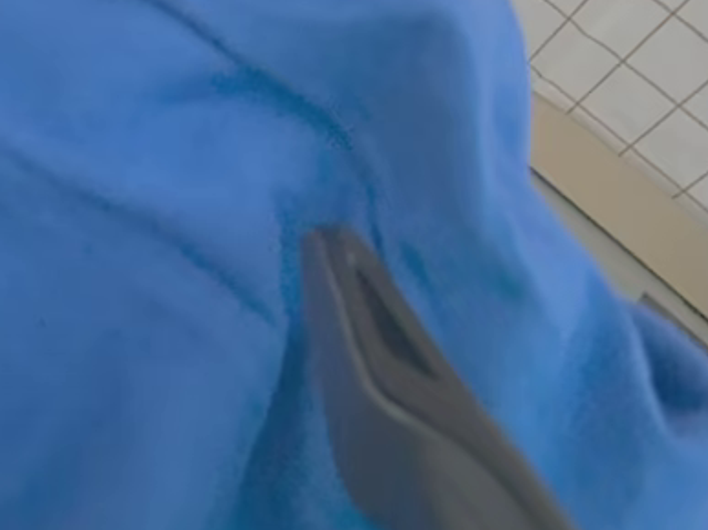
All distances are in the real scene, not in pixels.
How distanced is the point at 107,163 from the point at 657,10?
643mm

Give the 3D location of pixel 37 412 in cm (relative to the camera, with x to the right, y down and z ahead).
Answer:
(-3.8, 1.9, 10.8)

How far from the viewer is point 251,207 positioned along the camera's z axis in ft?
0.388

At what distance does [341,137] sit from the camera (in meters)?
0.124

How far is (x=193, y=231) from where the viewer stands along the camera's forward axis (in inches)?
4.50

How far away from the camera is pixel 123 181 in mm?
113

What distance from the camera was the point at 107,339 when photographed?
0.111 m

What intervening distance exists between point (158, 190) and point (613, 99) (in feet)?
2.231

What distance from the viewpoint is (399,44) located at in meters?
0.122

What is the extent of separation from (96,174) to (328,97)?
33 millimetres

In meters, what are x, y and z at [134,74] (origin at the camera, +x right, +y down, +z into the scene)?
(-0.029, -0.026, 0.119)

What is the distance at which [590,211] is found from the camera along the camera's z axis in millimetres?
821

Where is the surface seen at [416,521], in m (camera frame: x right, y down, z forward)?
(0.005, 0.021, 0.083)

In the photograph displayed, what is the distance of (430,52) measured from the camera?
12.2cm

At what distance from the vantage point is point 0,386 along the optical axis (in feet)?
0.353
